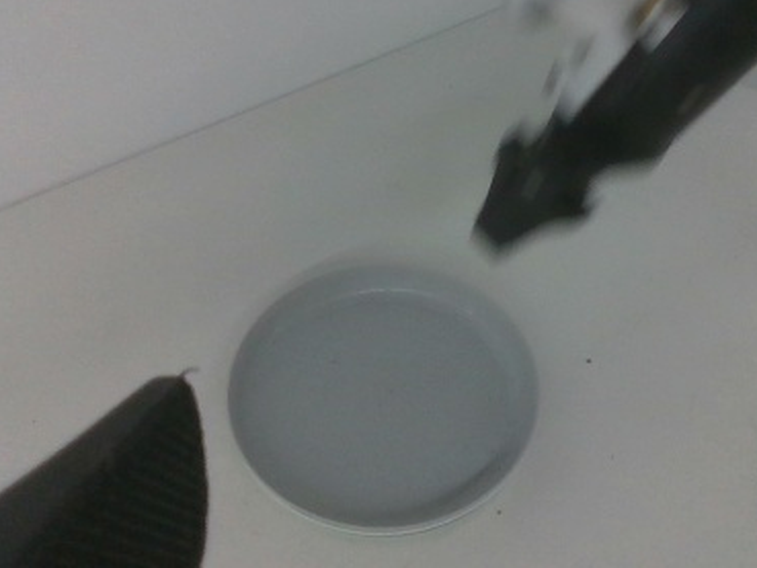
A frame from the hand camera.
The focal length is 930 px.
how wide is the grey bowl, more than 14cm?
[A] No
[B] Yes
B

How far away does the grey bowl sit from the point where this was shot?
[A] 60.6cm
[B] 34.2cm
A

